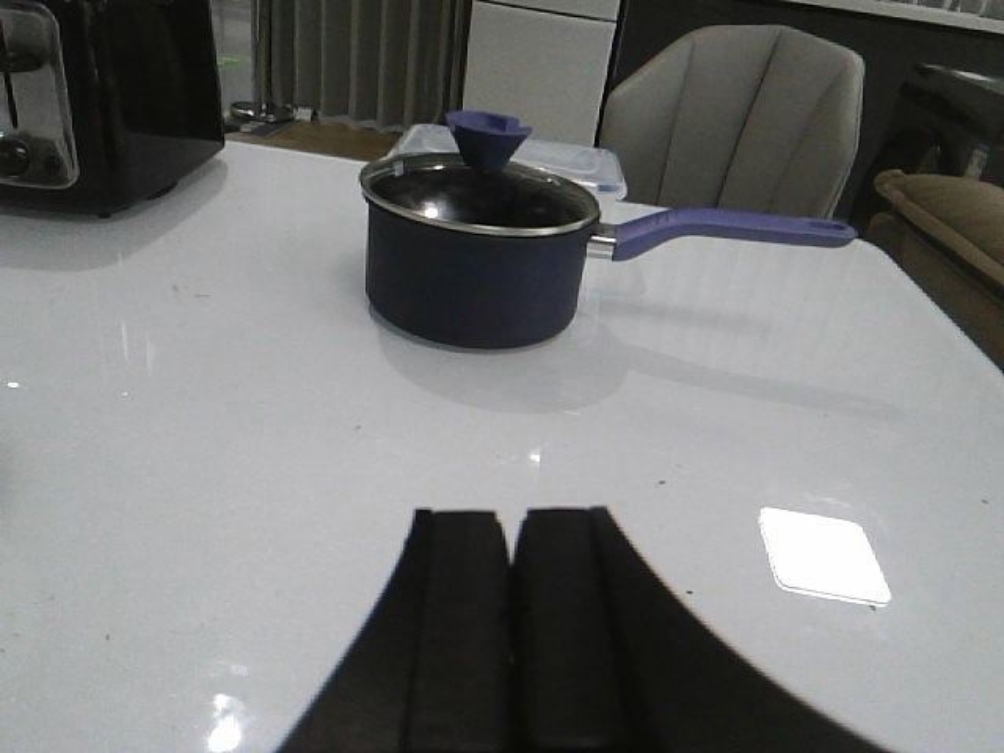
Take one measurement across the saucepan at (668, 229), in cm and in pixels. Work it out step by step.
Actual span: about 35.9 cm
Edge pixels: (367, 229), (852, 229)
Span in the image = 852 - 367 = 485 px
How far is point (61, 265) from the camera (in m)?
0.59
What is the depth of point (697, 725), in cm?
7.1
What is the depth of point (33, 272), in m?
0.57
